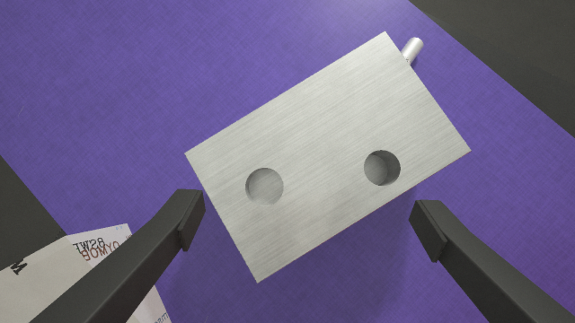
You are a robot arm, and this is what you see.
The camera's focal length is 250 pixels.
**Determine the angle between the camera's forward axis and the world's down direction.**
7°

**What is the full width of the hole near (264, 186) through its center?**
2.5 cm

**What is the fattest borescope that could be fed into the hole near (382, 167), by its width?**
2.3 cm

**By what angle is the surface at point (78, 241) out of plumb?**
0°

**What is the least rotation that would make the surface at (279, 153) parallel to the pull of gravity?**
90°

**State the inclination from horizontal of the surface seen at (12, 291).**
21°

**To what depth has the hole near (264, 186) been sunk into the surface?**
1.2 cm

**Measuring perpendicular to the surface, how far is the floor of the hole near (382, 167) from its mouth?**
2.4 cm

